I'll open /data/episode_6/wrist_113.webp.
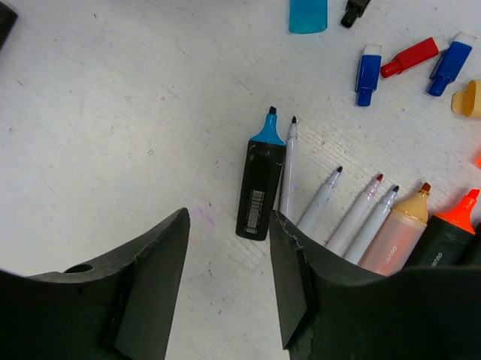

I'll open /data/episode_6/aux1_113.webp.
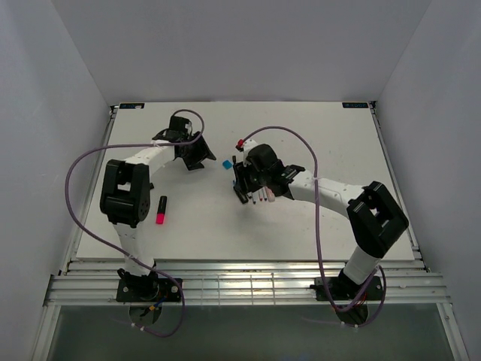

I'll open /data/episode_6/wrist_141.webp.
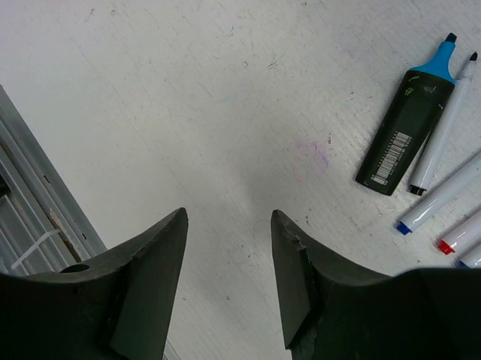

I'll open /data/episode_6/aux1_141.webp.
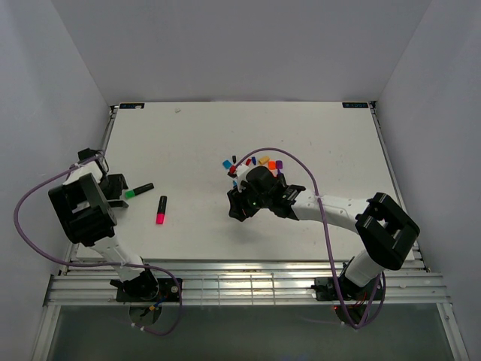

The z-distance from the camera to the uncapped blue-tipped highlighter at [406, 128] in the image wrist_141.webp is 6.8 inches.
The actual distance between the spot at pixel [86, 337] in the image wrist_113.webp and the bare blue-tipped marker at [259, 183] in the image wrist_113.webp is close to 6.5 inches.
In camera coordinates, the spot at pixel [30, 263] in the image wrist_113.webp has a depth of 10.8 inches.
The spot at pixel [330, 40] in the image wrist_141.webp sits 7.7 inches from the camera.
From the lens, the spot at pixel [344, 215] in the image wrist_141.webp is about 7.8 inches away.
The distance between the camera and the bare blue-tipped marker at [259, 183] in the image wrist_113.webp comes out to 8.5 inches.
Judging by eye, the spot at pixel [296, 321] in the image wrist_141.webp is 3.4 inches from the camera.
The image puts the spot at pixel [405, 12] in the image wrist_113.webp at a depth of 8.0 inches.
